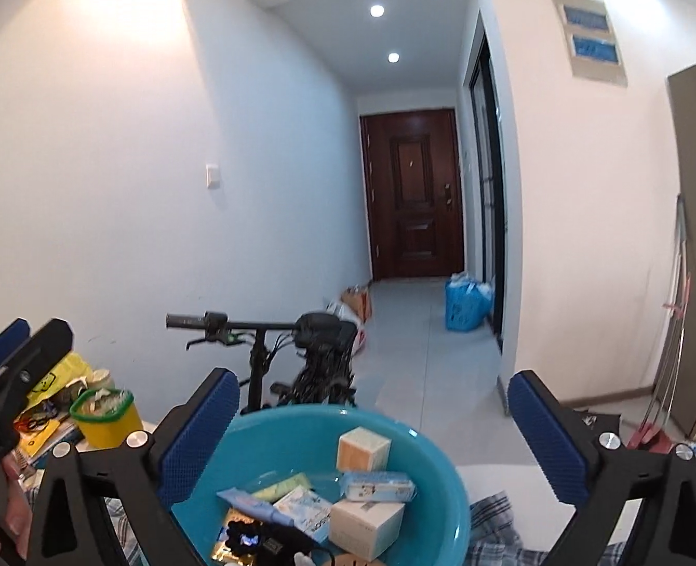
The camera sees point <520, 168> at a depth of 1.10 metres.
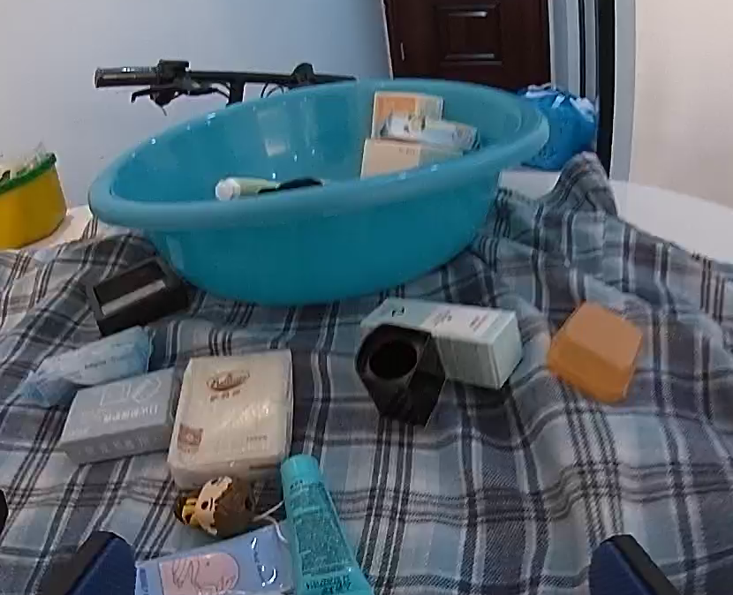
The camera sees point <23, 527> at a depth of 0.21 metres.
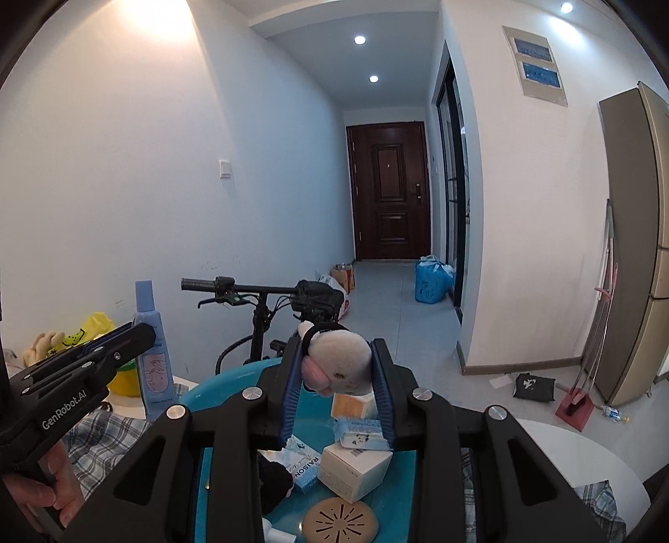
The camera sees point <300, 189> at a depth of 2.04 metres.
